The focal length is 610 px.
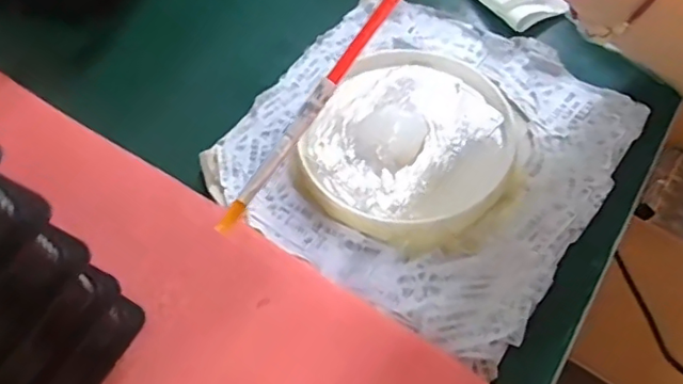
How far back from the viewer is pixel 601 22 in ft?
0.993

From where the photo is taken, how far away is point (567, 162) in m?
0.340

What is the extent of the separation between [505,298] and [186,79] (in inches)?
12.48

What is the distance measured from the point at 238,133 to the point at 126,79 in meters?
0.158

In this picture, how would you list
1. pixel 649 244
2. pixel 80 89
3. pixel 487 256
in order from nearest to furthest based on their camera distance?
1. pixel 487 256
2. pixel 80 89
3. pixel 649 244

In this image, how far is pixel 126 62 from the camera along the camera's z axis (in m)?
0.467

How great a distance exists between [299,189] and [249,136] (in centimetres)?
5.1

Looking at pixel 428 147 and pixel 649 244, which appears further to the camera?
pixel 649 244

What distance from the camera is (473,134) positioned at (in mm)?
338

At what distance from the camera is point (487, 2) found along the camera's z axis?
40.3 cm

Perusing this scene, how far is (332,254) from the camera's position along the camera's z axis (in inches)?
12.52

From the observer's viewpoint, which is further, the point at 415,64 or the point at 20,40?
the point at 20,40

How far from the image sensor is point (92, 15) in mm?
434

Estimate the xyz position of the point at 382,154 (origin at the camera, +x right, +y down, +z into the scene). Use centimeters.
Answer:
(2.3, -2.1, 33.3)

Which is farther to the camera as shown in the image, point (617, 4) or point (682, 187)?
point (682, 187)

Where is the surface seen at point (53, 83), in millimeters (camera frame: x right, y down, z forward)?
(-212, -80, 447)

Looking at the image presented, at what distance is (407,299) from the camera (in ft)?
0.993

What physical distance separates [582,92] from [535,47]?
43 millimetres

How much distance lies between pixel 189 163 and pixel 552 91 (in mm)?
288

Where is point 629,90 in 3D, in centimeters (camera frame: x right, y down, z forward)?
(17.4, -6.2, 36.7)

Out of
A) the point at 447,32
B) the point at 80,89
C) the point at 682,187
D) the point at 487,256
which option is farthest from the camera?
the point at 682,187

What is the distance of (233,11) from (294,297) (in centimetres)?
28.8

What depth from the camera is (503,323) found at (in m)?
0.290
